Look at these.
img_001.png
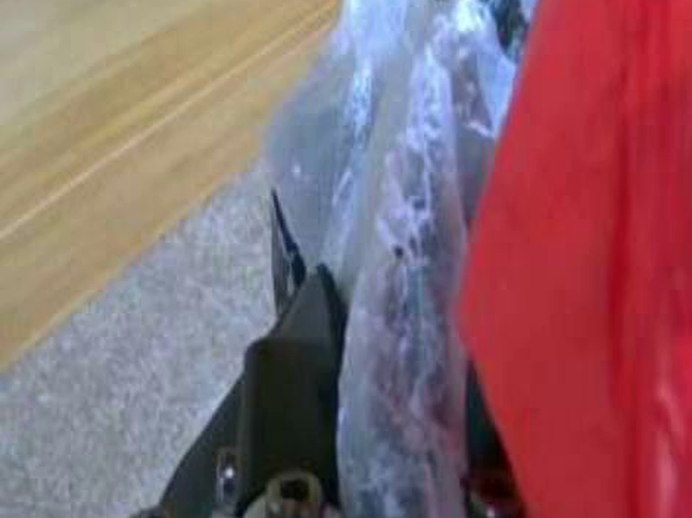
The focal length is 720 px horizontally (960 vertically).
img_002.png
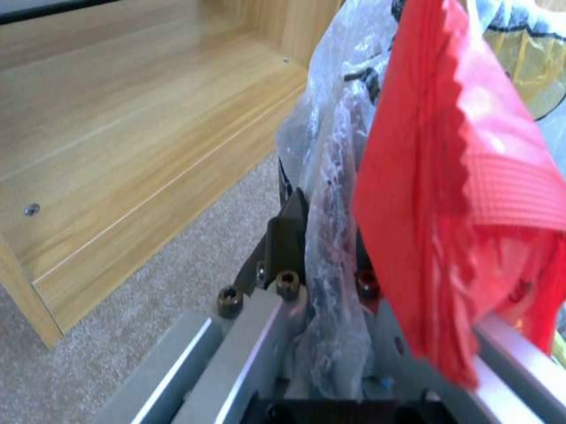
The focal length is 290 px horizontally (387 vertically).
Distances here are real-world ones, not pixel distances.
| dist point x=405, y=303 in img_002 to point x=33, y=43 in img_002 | 25.0 in. |
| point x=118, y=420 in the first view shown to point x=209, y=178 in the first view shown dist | 7.3 in. |
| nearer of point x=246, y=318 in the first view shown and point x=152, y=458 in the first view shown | Point x=152, y=458 in the first view shown. |
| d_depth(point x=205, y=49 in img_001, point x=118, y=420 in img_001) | 4.1 in. |
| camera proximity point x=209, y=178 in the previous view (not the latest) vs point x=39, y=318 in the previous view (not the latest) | Point x=39, y=318 in the previous view (not the latest). |
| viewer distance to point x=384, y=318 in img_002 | 3.7 in. |
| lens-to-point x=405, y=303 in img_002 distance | 3.1 in. |
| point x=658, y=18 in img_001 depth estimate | 3.1 in. |
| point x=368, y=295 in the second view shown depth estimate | 3.9 in. |
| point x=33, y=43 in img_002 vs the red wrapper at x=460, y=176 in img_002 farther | Point x=33, y=43 in img_002. |
